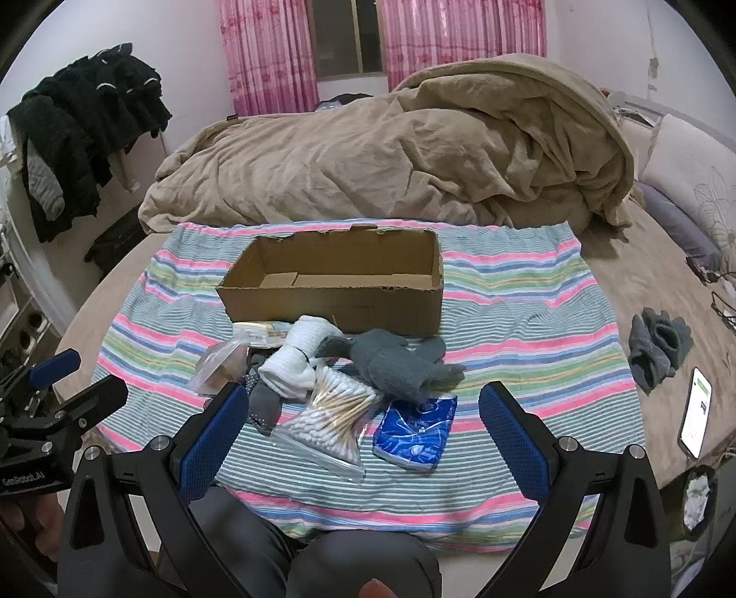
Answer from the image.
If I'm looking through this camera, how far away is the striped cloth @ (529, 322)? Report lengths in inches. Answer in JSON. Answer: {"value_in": 12.1}
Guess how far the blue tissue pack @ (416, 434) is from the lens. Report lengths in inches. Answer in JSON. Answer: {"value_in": 8.5}
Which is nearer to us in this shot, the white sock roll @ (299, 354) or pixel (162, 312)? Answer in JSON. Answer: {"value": "white sock roll @ (299, 354)"}
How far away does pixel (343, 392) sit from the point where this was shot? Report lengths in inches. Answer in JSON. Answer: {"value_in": 9.3}
